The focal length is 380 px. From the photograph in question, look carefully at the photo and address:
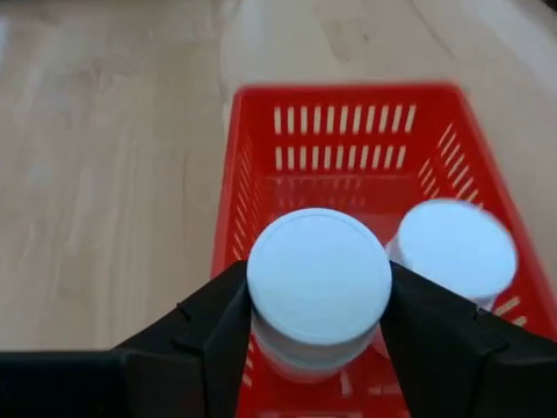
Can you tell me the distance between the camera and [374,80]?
28.2cm

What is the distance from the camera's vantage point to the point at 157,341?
0.197 ft

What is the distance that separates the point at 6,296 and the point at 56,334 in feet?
0.126

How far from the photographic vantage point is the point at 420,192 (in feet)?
0.714

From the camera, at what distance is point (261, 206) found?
214 mm

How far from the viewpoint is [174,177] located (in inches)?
9.12

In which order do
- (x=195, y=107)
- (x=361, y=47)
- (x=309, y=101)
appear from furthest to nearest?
(x=361, y=47), (x=195, y=107), (x=309, y=101)

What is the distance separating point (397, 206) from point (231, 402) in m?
0.160

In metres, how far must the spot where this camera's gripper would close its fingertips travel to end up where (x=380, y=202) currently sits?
0.118

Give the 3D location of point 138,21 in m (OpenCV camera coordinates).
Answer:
(-0.131, -0.175, 0.346)

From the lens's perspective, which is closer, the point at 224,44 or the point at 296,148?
the point at 296,148

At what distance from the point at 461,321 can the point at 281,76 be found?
255 mm

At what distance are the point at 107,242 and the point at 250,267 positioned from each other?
0.477 feet

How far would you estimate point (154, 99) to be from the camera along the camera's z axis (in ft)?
0.912

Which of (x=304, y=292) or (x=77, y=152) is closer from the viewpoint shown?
(x=304, y=292)

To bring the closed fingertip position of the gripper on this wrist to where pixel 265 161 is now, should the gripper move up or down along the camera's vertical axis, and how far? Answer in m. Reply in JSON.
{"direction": "up", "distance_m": 0.046}

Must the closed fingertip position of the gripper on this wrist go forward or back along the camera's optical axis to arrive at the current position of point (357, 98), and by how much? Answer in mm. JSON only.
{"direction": "forward", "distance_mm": 85}

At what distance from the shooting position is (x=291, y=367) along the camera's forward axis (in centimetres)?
9.5

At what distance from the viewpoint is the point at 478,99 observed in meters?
0.266

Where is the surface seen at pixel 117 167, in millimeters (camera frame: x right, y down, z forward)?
(-103, -26, 238)

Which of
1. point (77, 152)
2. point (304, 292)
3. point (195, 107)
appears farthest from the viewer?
point (195, 107)

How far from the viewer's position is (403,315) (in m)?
0.085

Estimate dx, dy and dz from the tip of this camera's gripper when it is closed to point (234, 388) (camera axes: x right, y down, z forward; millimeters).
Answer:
(-19, 21, -26)

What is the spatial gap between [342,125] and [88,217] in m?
0.154

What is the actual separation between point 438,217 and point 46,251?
0.649ft

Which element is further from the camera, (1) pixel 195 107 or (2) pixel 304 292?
(1) pixel 195 107

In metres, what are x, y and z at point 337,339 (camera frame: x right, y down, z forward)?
(0.013, 0.029, 0.083)
